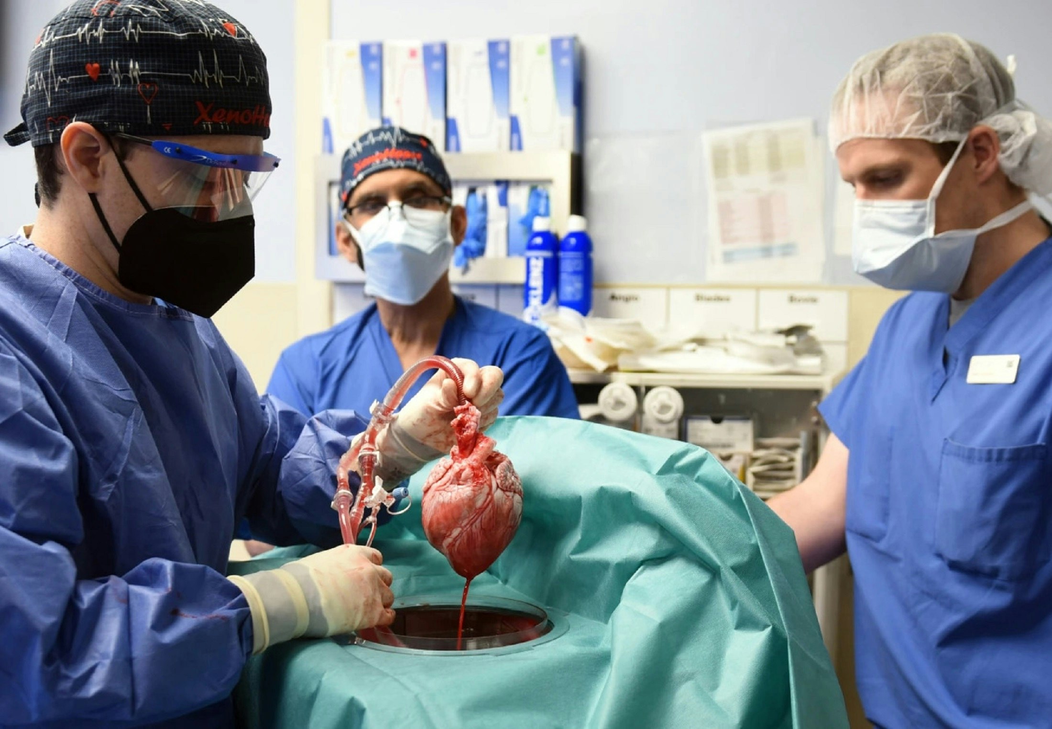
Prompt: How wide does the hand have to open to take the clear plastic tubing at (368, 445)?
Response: Around 0.01 meters across.

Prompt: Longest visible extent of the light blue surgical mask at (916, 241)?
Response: Around 0.21 meters, longest side.

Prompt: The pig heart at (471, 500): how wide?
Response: I'd say 0.08 meters.

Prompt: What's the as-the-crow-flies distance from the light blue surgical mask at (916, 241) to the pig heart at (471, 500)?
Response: My estimate is 0.70 meters.

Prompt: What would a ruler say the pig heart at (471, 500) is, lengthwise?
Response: It's 0.14 meters long.

